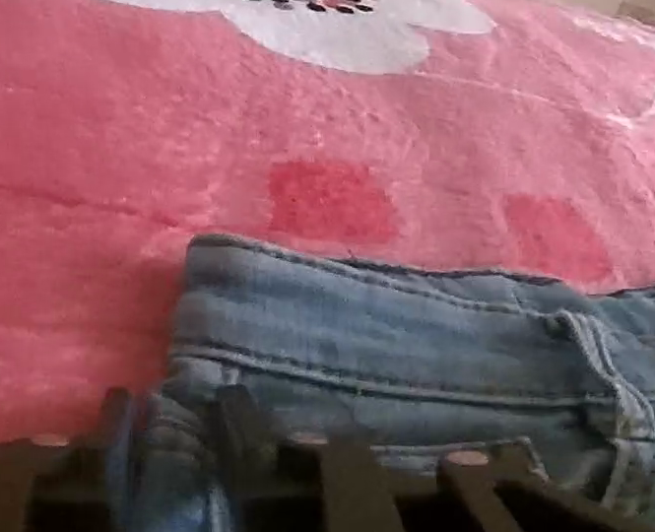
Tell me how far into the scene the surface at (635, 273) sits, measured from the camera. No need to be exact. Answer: 25cm
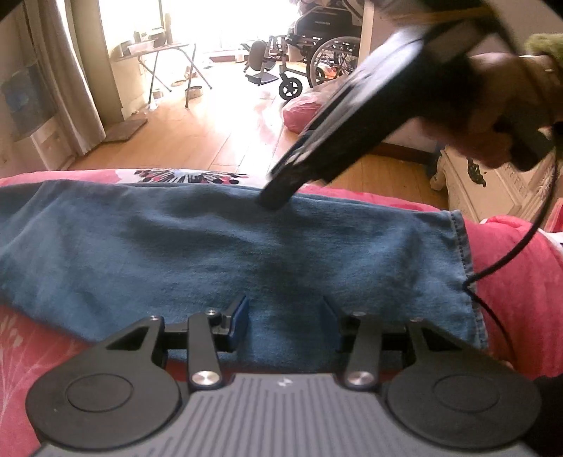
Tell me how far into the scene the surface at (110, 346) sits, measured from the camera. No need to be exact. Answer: 7cm
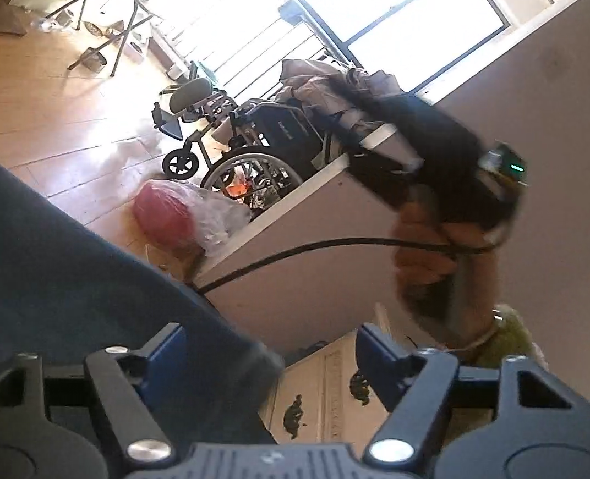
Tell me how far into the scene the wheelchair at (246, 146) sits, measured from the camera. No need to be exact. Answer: 180cm
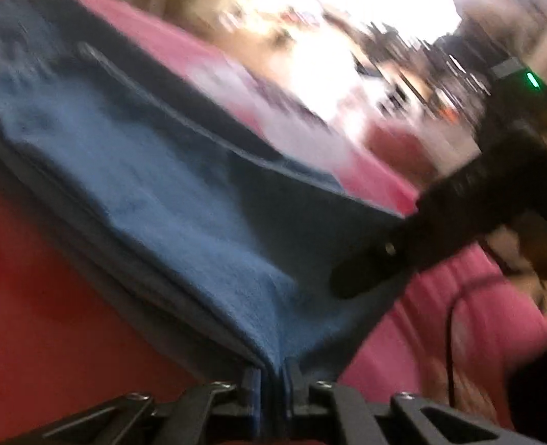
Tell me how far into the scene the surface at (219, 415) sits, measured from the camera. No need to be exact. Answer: 8cm
